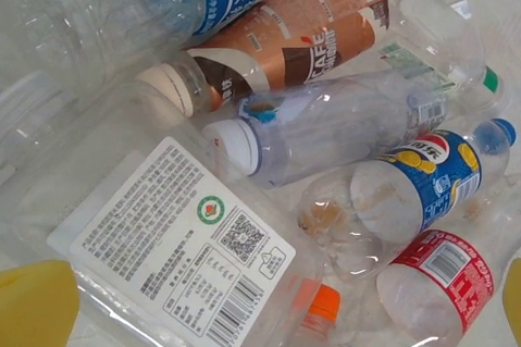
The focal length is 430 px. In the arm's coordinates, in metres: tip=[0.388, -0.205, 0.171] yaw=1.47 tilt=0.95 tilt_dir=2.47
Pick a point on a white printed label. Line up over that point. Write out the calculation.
White printed label: pixel (175, 242)
Spot straight below the gripper: (138, 271)
Error right in the image ≈ 0.015 m
Error up in the image ≈ 0.012 m
Image right, in the arm's axes = (cos(yaw), sin(yaw)) = (cos(1.47), sin(1.47)) = (0.101, 0.995)
Image up, in the arm's axes = (-sin(yaw), cos(yaw)) = (-0.995, 0.101)
Move = error right × image right + error up × image up = 0.015 × (0.101, 0.995) + 0.012 × (-0.995, 0.101) = (-0.010, 0.016) m
Goal = tip + move = (0.388, -0.205) + (-0.010, 0.016) = (0.378, -0.189) m
Distance to move = √((-0.010)² + 0.016²) = 0.019 m
Lined up before the move (within 0.02 m)? 0.019 < 0.02, so yes
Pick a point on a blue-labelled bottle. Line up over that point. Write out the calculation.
Blue-labelled bottle: pixel (78, 8)
Spot straight below the gripper: (138, 271)
Error right in the image ≈ -0.036 m
Error up in the image ≈ 0.103 m
Image right, in the arm's axes = (cos(yaw), sin(yaw)) = (cos(1.47), sin(1.47)) = (0.101, 0.995)
Image up, in the arm's axes = (-sin(yaw), cos(yaw)) = (-0.995, 0.101)
Move = error right × image right + error up × image up = -0.036 × (0.101, 0.995) + 0.103 × (-0.995, 0.101) = (-0.106, -0.025) m
Goal = tip + move = (0.388, -0.205) + (-0.106, -0.025) = (0.282, -0.230) m
Distance to move = √((-0.106)² + (-0.025)²) = 0.109 m
Lined up before the move (within 0.02 m)? 0.109 ≥ 0.02, so no
